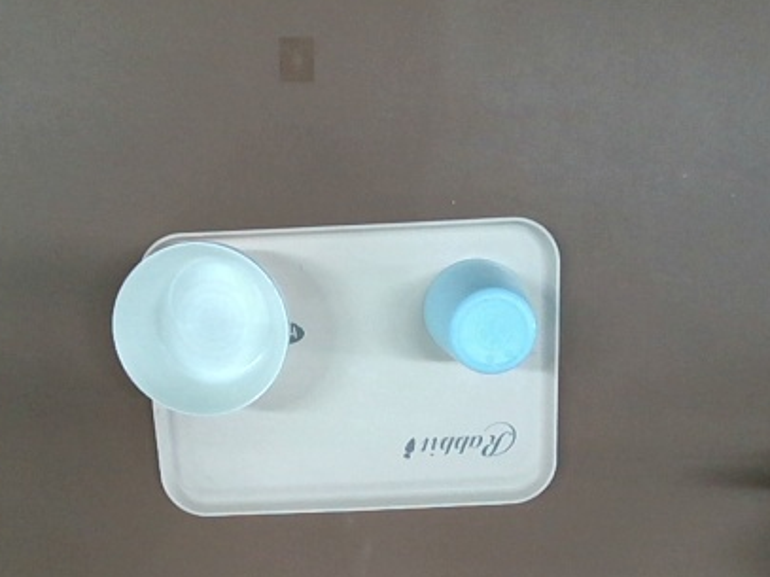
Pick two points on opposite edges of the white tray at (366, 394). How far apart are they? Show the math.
Physical size ≈ 22.1 cm
Opposite edges: (351, 228), (364, 510)
Size in pixels = √((364 − 351)² + (510 − 228)²) = 282 px
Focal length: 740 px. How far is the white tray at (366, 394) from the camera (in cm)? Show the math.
Distance = focal length × physical size / size in pixels = 740 × 22.1 / 282 = 58.0 cm
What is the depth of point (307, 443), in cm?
57.4
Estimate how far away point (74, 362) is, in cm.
56.4
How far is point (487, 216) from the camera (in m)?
0.535
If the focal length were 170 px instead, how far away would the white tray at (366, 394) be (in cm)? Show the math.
Distance = focal length × physical size / size in pixels = 170 × 22.1 / 282 = 13.3 cm
